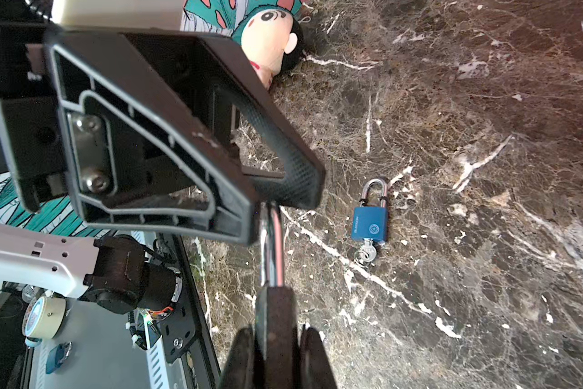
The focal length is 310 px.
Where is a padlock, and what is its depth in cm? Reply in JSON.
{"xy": [275, 374], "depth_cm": 7.6}
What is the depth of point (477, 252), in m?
0.28
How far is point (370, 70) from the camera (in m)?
0.45
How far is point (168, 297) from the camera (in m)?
0.48
